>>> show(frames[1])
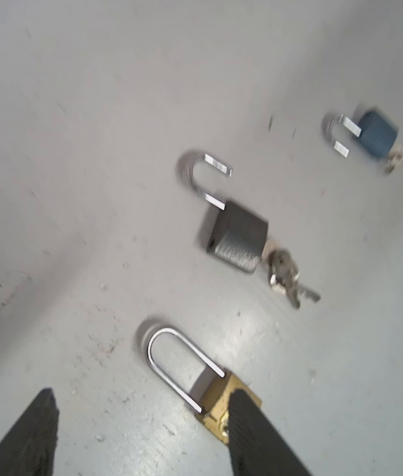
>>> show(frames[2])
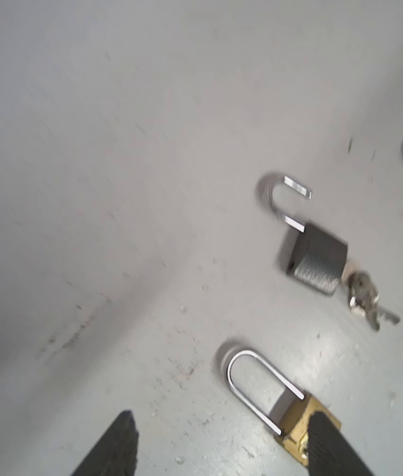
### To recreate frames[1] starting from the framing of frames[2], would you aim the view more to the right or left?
Right.

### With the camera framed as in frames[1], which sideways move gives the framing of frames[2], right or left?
Left.

